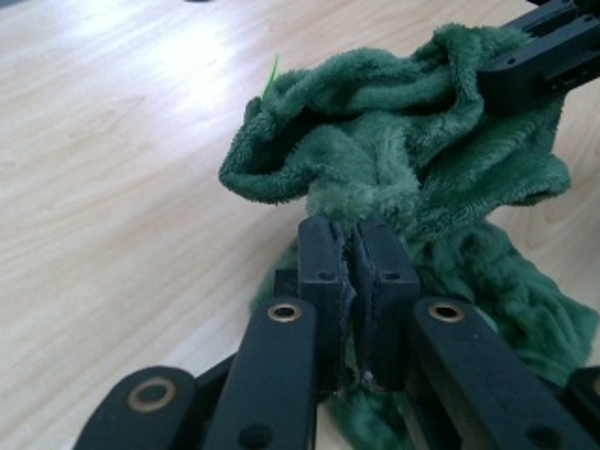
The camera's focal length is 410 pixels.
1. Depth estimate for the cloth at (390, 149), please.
14.8 centimetres
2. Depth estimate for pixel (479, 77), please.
15.0 centimetres
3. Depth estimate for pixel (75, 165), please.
26.7 centimetres
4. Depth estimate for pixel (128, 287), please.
22.2 centimetres
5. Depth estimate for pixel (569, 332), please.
19.2 centimetres
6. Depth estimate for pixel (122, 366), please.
19.8 centimetres
